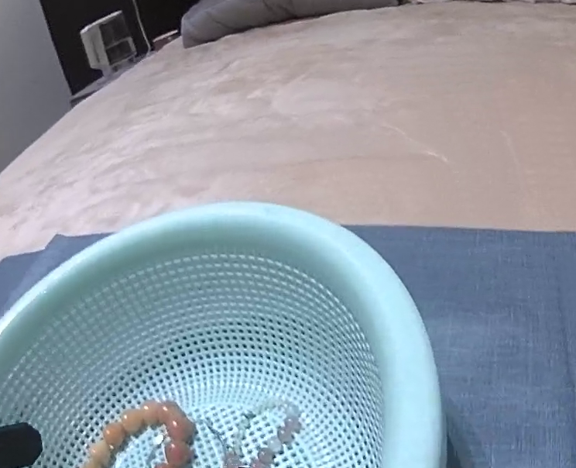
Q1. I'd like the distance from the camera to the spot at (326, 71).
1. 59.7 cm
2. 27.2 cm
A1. 1

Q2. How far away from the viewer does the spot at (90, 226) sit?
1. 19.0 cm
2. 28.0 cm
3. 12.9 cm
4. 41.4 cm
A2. 4

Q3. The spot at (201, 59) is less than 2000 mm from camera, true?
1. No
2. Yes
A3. 2

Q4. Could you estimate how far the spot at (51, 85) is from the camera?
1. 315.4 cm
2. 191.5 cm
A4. 2

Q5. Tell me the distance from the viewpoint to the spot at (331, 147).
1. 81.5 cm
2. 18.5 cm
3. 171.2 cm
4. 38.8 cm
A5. 4

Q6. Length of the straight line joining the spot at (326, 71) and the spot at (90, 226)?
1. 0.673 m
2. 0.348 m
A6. 2

